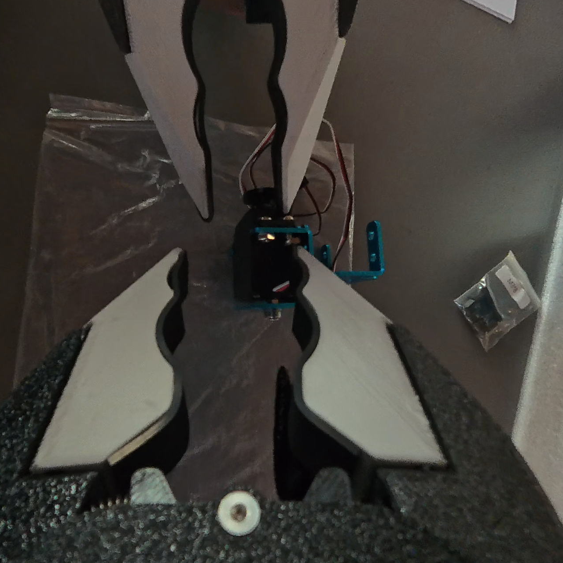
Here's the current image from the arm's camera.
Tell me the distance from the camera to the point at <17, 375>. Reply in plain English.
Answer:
Roughly 15.6 cm.
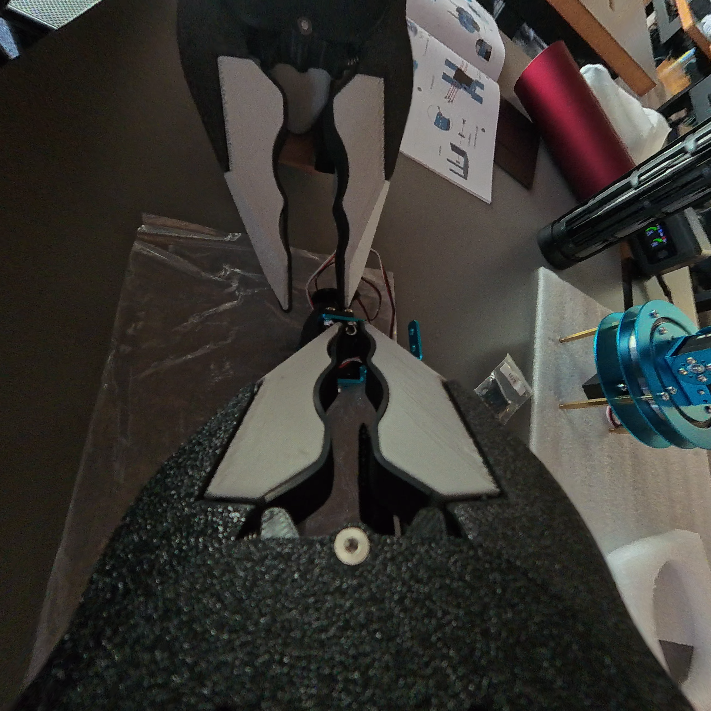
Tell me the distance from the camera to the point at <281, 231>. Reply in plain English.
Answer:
Roughly 14.0 cm.
